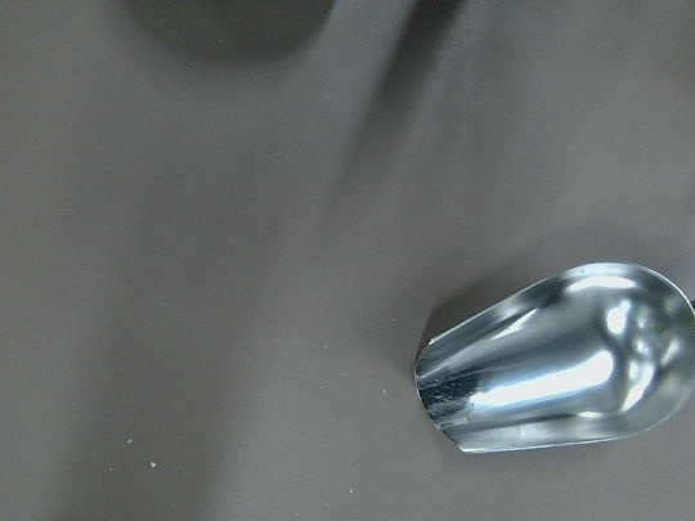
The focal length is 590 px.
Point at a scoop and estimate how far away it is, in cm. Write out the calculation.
Location: (565, 358)
Endpoints: (565, 271), (584, 443)
Span in the image = √((584 − 565)² + (443 − 271)²) = 173 px
Actual span ≈ 9.8 cm
Distance = focal length × actual span ÷ span in the image = 590 × 9.8 ÷ 173 = 33.4 cm
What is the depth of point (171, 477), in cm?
35.4
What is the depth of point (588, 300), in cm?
33.0
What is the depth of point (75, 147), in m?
0.343
